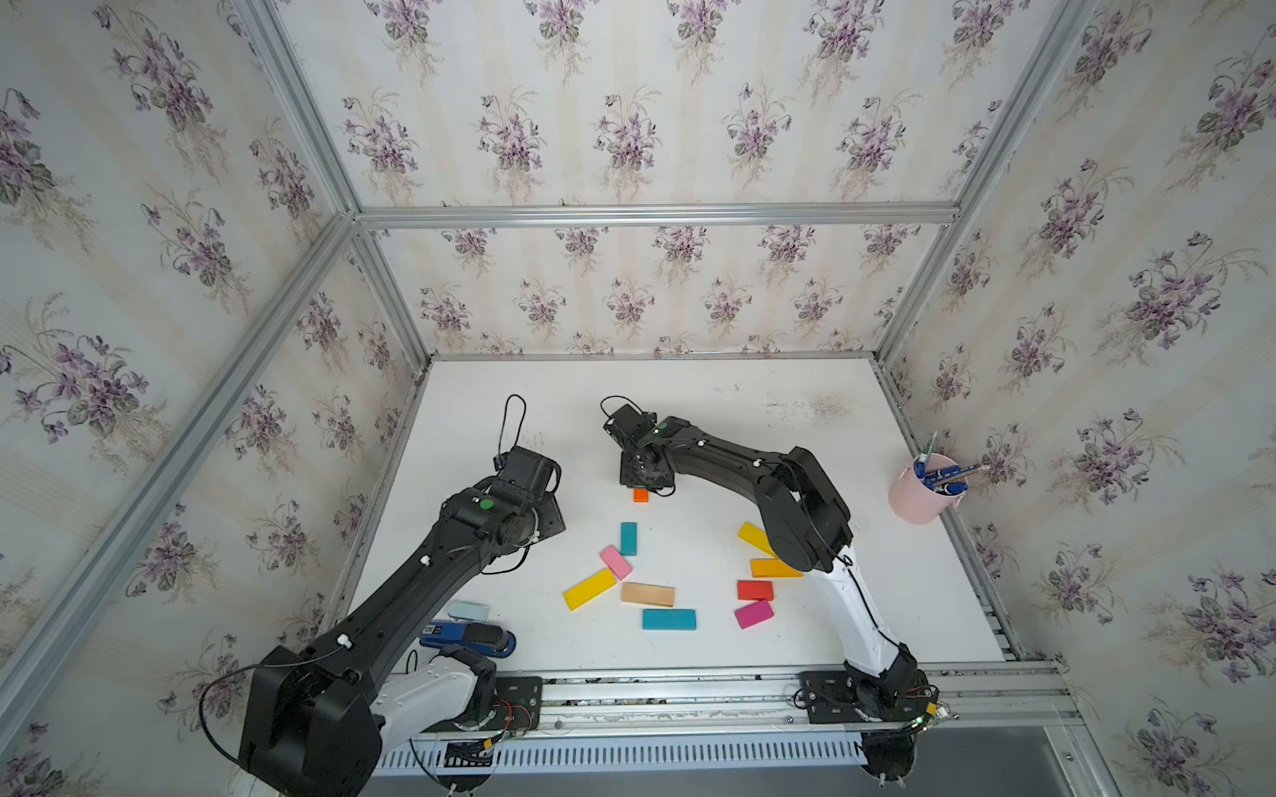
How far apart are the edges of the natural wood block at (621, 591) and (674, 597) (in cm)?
9.4
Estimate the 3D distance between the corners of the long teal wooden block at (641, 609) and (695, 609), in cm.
9.2
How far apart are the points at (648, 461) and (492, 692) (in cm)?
38.8
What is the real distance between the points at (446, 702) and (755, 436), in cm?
77.1
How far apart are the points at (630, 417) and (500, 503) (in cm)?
29.5
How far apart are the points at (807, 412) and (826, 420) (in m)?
0.044
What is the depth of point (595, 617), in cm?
83.6
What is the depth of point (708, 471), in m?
0.659
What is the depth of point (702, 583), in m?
0.869
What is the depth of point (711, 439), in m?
0.686
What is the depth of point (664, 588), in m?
0.865
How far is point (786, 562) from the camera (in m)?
0.599
